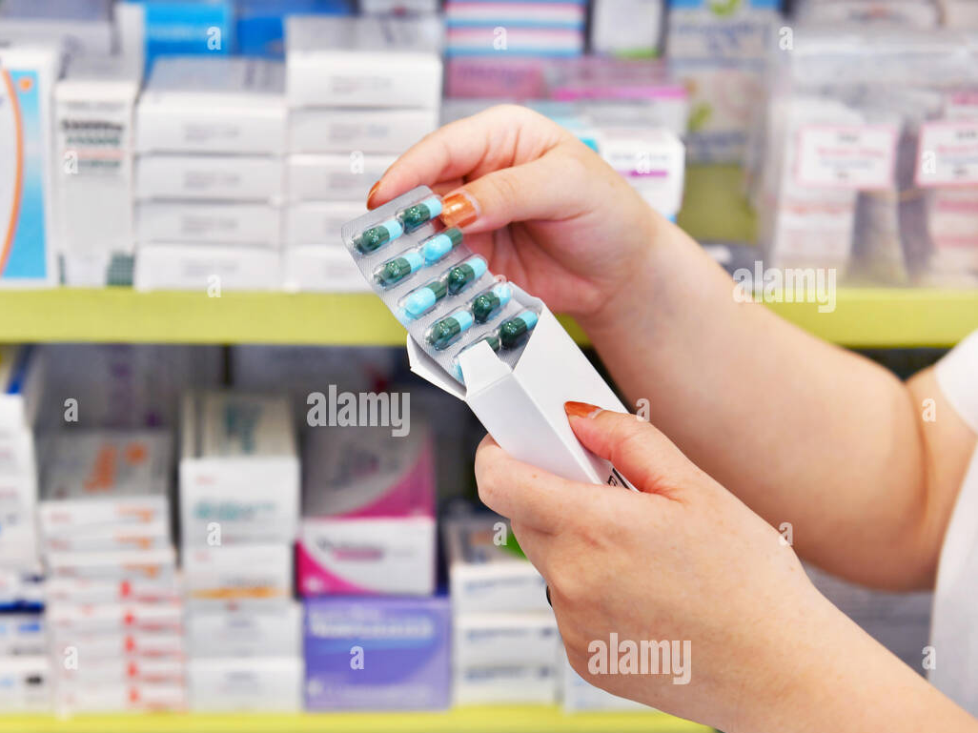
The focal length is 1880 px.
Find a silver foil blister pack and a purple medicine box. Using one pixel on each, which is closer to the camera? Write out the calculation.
Silver foil blister pack: pixel (438, 283), depth ≈ 67.3 cm
Purple medicine box: pixel (382, 656), depth ≈ 103.1 cm
Comparison: 67.3 < 103.1
Answer: silver foil blister pack
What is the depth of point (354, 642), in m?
1.03
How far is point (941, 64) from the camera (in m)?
0.96
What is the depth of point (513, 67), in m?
1.03
